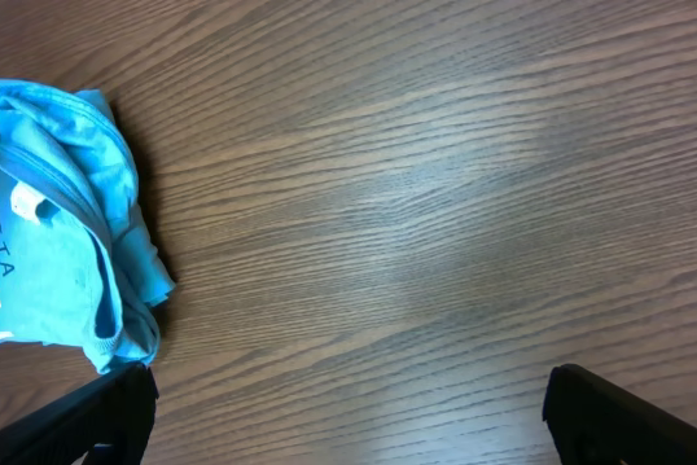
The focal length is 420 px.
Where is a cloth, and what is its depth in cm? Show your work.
Position in the image: (70, 277)
Edges: (49, 88), (77, 345)
Apparent span = √((77 - 49)² + (345 - 88)²) = 259 px
Physical span ≈ 19.5 cm
Distance = focal length × physical span / apparent span = 420 × 19.5 / 259 = 31.6 cm
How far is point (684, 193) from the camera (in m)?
0.271
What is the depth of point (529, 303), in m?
0.293
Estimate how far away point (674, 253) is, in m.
0.273
